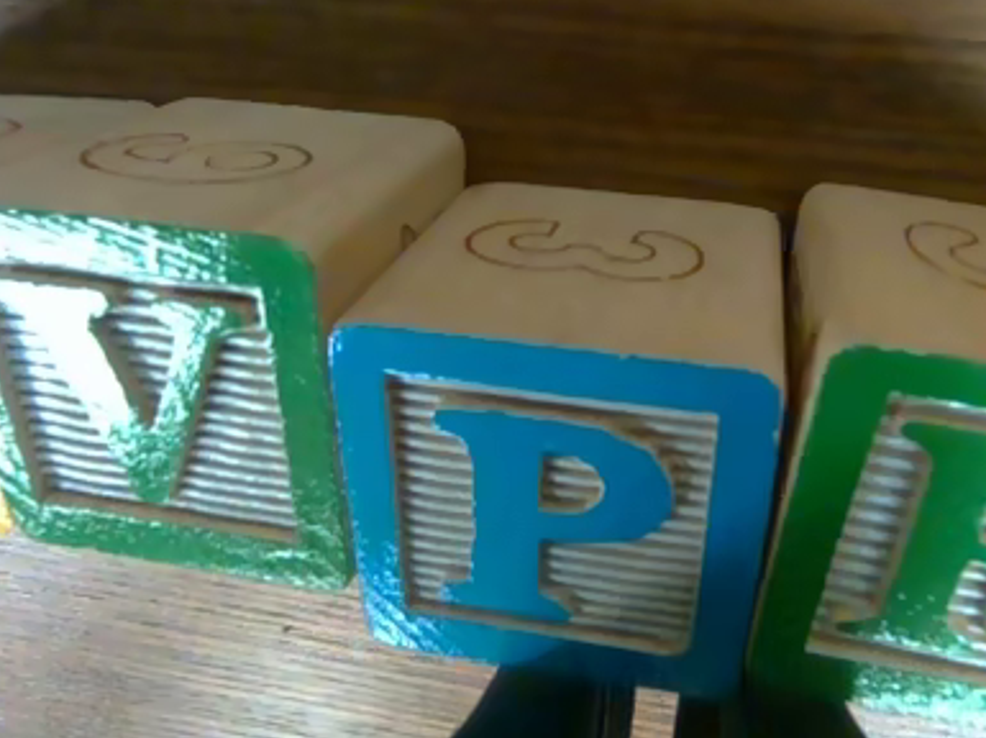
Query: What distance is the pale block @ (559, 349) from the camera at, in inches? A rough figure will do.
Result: 2 in
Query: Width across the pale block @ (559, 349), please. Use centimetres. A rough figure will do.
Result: 3 cm
